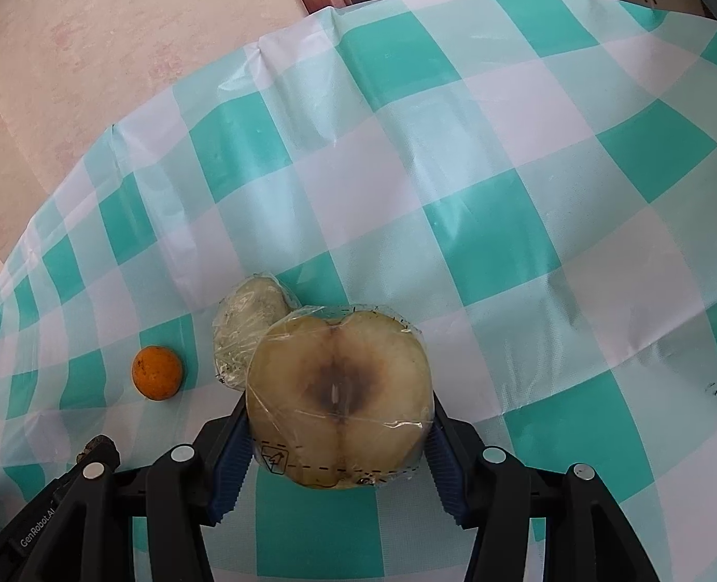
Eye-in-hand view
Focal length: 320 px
Which is closest to the camera between the spot at 337,164 and the spot at 598,419?
a: the spot at 598,419
b: the spot at 337,164
a: the spot at 598,419
Which is closest to the camera between the spot at 491,66 and the spot at 254,127?
a: the spot at 491,66
b: the spot at 254,127
a: the spot at 491,66
From this vantage point, how far off is the spot at 127,424?
a: 17.7 cm
b: 25.2 cm
a: 17.7 cm
